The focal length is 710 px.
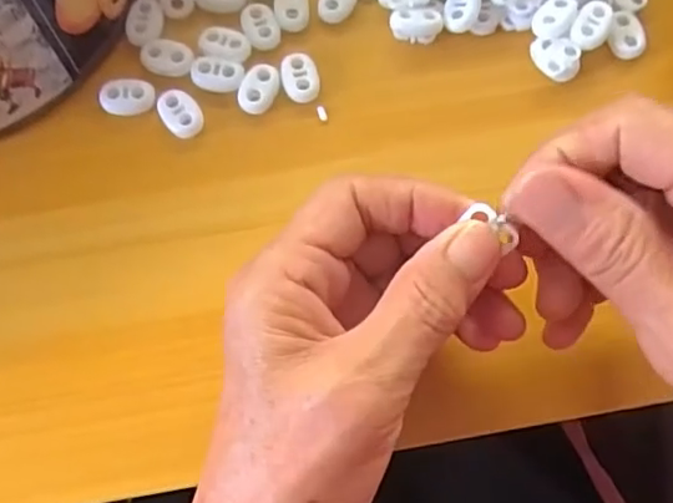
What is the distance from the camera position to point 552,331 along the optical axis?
0.238 meters

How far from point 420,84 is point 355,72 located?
0.092 feet

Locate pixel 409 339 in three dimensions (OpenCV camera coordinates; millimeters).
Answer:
(20, 24, 194)

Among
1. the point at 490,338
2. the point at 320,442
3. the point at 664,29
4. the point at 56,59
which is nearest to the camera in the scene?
the point at 320,442

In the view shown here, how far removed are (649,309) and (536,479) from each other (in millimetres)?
243

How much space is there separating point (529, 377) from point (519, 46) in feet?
0.466

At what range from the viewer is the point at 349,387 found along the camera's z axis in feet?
0.613

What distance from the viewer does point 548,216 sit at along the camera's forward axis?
19.7 centimetres

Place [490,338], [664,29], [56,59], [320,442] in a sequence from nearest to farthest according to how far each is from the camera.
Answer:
[320,442]
[490,338]
[56,59]
[664,29]

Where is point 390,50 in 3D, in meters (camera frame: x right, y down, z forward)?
(0.024, -0.088, 0.308)

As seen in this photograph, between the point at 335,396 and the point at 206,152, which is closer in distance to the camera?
the point at 335,396

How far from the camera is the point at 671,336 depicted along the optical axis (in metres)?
0.184

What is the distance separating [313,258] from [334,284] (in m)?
0.013

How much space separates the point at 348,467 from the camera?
188 millimetres

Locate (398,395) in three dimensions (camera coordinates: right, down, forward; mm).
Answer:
(17, 39, 190)

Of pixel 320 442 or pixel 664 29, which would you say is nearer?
pixel 320 442

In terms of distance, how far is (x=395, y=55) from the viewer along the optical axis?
0.307m

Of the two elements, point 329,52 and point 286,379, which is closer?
point 286,379

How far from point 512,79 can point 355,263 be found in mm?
124

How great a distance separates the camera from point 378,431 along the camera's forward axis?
0.616 feet

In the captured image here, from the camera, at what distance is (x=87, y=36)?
0.296m

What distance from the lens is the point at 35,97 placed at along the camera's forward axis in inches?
11.33

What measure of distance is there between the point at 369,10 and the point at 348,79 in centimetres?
3.8
